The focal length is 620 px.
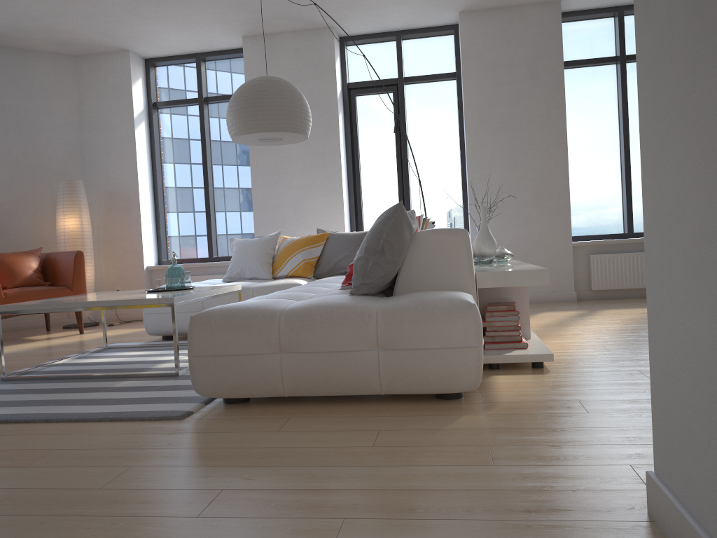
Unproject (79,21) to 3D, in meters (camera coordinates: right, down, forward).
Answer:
(-2.69, -2.39, 5.99)

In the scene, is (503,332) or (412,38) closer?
(503,332)

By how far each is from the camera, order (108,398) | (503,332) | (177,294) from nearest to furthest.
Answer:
(108,398) < (503,332) < (177,294)

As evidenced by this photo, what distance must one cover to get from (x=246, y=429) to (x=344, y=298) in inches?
28.4

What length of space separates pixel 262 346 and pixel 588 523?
1.53m

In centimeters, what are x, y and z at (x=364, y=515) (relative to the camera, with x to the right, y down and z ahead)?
(1, 60, 151)

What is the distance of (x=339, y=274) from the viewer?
5.39 m

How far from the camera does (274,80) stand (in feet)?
13.8

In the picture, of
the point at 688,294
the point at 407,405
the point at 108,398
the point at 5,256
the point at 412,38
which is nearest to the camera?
the point at 688,294

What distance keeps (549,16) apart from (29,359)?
5577mm

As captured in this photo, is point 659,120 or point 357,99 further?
point 357,99

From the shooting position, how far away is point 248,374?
2612 mm

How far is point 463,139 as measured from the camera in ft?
21.9

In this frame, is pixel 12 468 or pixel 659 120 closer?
pixel 659 120

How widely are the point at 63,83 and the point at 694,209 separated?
23.7ft

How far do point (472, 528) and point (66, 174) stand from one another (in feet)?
22.0

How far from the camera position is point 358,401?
2643 millimetres

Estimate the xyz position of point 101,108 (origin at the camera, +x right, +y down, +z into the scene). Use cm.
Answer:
(-288, -180, 694)

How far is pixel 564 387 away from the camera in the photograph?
8.80 ft

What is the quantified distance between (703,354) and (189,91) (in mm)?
7046

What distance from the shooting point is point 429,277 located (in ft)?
9.82

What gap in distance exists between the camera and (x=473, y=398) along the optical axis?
8.50 ft

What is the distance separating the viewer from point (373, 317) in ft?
8.33
